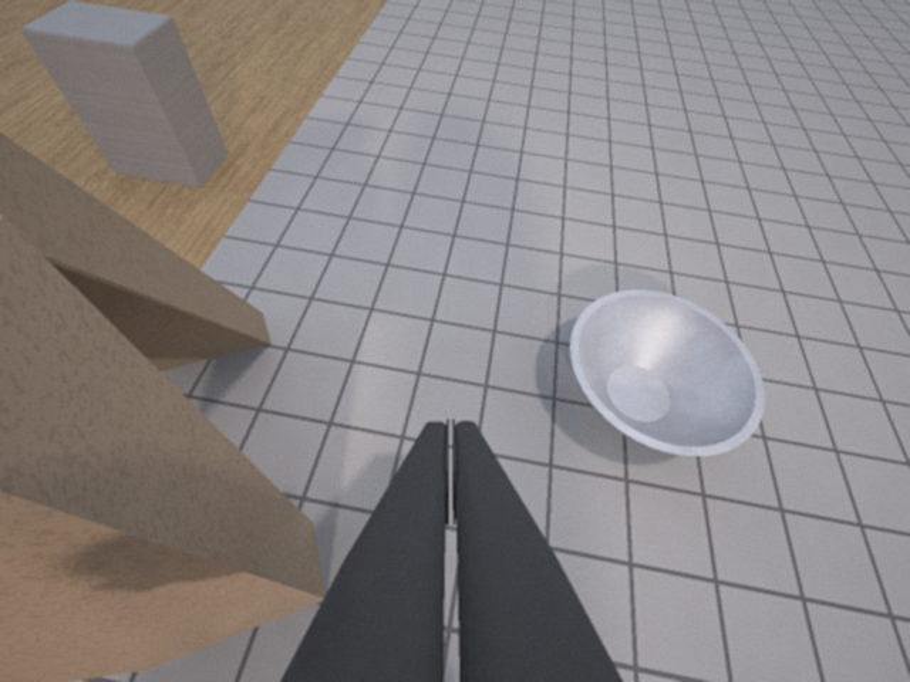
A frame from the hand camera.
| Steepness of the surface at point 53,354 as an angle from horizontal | 90° |
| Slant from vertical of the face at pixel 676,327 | 37° |
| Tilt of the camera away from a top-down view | 34° |
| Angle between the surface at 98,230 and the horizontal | 90° |
